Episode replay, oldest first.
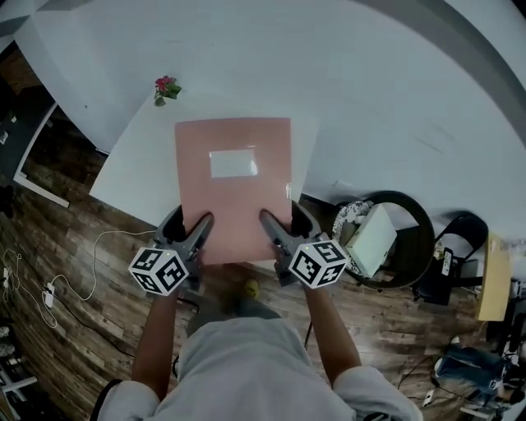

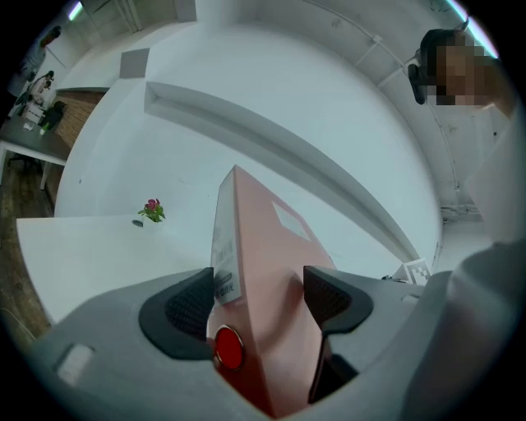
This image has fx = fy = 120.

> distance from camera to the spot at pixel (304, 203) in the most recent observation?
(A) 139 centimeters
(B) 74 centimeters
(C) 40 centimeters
B
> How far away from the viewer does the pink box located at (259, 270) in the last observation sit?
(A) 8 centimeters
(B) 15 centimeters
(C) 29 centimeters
A
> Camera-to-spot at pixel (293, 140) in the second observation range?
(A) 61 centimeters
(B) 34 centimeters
A
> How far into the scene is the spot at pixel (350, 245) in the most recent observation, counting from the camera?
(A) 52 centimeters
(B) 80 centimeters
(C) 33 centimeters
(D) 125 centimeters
B
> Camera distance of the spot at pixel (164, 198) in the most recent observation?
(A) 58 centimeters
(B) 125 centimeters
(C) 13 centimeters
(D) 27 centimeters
A
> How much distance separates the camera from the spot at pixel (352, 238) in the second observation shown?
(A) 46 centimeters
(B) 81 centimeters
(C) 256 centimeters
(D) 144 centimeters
B
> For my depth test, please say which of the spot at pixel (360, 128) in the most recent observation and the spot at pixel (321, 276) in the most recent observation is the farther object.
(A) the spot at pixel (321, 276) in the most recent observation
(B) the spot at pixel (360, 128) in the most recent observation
B
